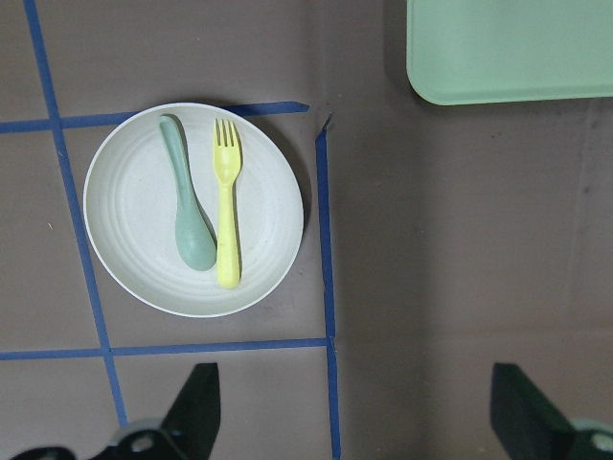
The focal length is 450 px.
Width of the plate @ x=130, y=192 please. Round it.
Looks like 0.20 m.

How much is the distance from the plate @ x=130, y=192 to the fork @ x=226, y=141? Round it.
It comes to 0.11 m.

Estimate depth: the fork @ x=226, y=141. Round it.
That's 0.40 m.

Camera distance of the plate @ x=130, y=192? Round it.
Around 0.43 m.

